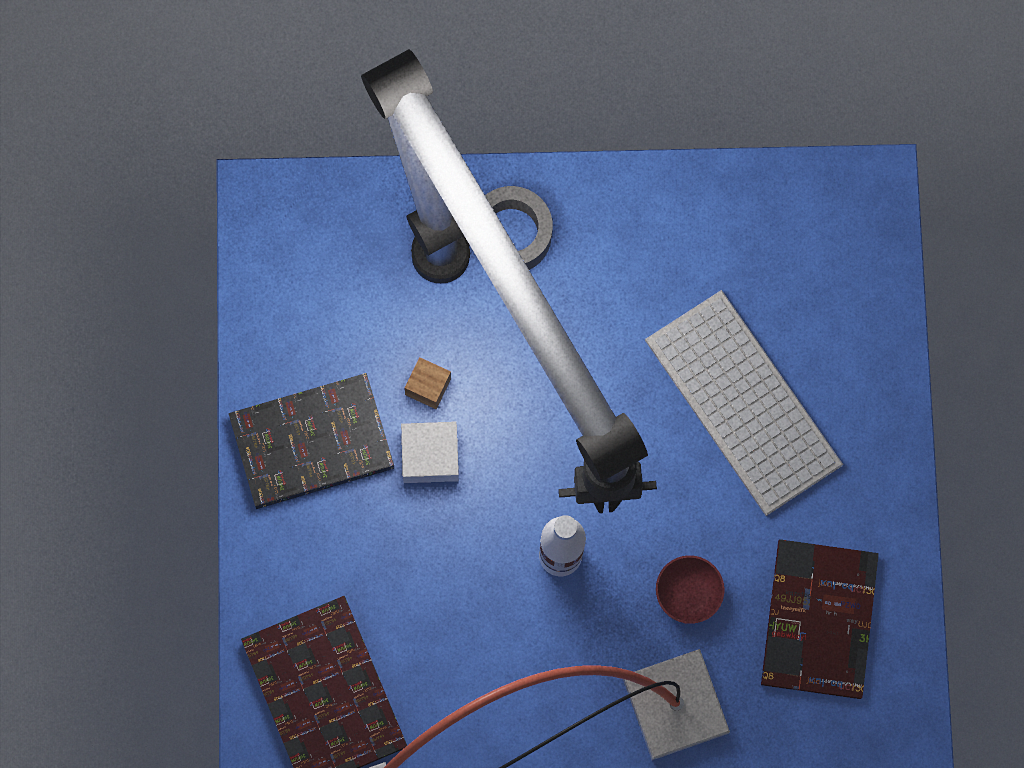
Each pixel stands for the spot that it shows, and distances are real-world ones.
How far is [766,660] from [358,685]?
56.0 centimetres

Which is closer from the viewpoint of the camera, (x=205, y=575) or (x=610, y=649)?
(x=610, y=649)

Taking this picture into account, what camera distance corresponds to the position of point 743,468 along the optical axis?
3.970 m

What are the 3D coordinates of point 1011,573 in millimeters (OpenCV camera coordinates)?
(824, 313, 4710)

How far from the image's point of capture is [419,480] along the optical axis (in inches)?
155.93

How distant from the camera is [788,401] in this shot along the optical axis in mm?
3992

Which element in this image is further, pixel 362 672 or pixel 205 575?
pixel 205 575

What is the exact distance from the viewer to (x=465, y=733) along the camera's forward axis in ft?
12.801

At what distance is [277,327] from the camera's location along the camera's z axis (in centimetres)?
402.4

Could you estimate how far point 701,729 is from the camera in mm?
3879

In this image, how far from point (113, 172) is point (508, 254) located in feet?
4.806

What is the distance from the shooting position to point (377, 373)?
13.159ft

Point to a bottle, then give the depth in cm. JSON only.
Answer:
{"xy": [562, 546], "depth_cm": 378.4}

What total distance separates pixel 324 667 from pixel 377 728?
0.363 feet

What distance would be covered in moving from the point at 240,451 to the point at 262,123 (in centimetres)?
105.4

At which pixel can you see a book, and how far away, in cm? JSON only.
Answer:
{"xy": [324, 689], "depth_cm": 389.4}

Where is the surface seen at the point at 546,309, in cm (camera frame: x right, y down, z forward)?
(4.3, -9.3, 356.0)

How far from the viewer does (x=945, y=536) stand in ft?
15.493
